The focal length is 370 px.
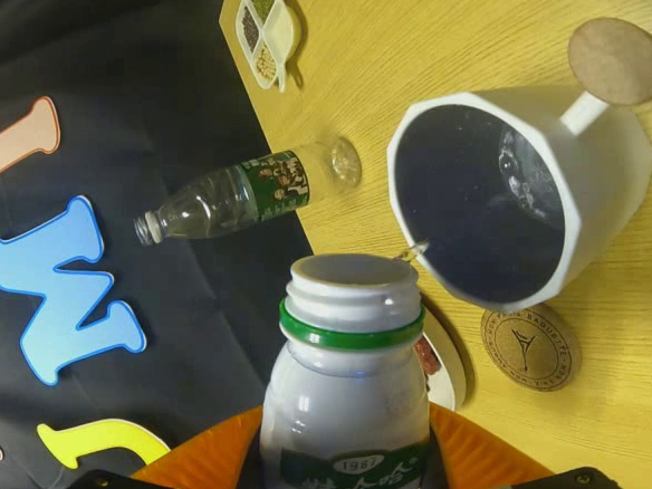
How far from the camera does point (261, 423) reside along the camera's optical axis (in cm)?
10.8

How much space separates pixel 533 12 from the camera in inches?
5.21

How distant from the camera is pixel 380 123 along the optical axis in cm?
30.1

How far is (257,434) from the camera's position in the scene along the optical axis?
0.11 meters

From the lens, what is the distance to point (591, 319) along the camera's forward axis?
191mm

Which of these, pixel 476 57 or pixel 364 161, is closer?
pixel 476 57

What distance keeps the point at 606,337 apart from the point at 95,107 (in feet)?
3.11

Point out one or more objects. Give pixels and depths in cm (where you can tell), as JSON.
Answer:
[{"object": "clear bottle", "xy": [243, 193]}, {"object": "white cup", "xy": [517, 195]}, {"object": "small divided dish", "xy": [267, 29], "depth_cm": 37.2}, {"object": "plain cork disc", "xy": [616, 60], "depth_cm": 4.3}, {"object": "round patterned coaster", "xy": [530, 347], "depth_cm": 24.2}]

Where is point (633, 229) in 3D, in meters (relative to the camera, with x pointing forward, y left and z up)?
(0.145, -0.163, 0.012)

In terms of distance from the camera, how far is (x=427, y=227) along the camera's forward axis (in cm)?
14.5

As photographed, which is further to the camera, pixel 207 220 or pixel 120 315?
pixel 120 315

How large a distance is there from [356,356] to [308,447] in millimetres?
35

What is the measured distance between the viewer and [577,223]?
0.08m

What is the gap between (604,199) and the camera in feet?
0.28

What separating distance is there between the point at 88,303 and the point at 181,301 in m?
0.20

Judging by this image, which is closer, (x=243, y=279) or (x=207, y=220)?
(x=207, y=220)

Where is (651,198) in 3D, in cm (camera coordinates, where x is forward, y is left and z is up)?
(12.8, -16.2, 3.0)

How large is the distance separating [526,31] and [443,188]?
12.2 centimetres
